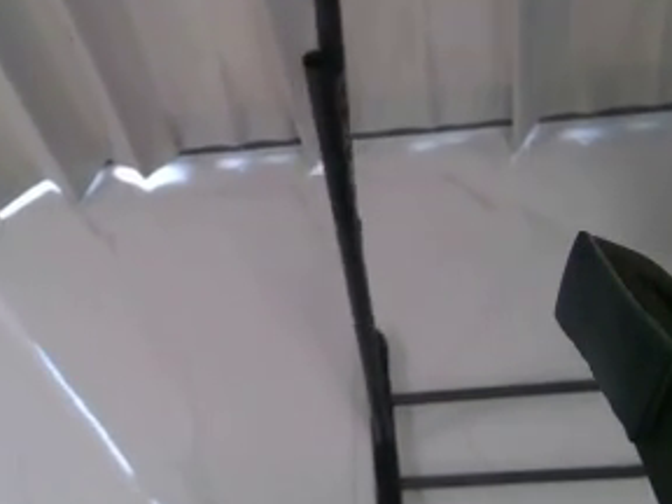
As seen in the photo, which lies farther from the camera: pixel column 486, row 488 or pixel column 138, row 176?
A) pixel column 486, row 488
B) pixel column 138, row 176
B) pixel column 138, row 176
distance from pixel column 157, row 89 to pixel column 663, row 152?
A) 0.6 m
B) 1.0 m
B) 1.0 m
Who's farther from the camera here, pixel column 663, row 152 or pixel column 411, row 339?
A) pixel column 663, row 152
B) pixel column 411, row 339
A) pixel column 663, row 152
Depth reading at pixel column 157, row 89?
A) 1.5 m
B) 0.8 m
A) 1.5 m
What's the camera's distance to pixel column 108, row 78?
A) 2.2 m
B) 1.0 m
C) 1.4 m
C) 1.4 m
